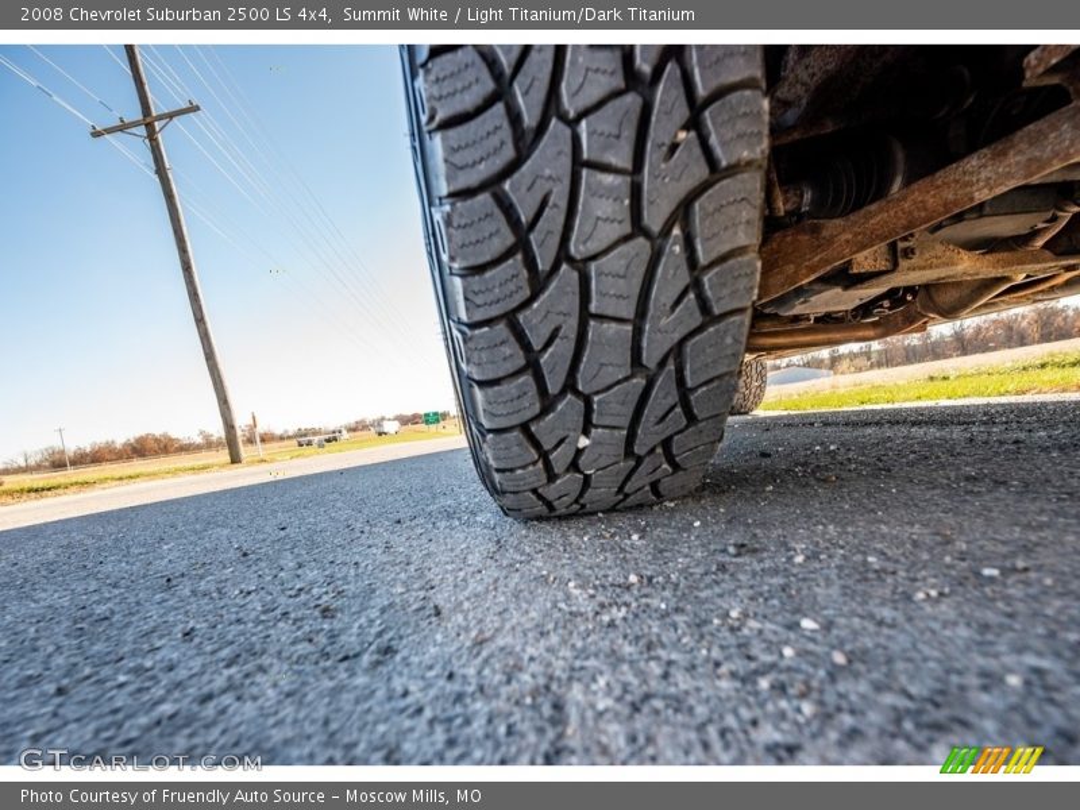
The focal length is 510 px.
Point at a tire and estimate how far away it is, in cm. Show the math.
Position in the image: (593, 259)
Endpoints: (585, 49), (601, 506)
Apparent span = sqrt((601 - 585)^2 + (506 - 49)^2) = 457 px
True span ≈ 36.0 cm
Distance from the camera = focal length * true span / apparent span = 510 * 36.0 / 457 = 40.2 cm
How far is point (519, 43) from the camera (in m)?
0.368
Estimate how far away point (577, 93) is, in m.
0.363
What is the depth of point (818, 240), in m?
0.475
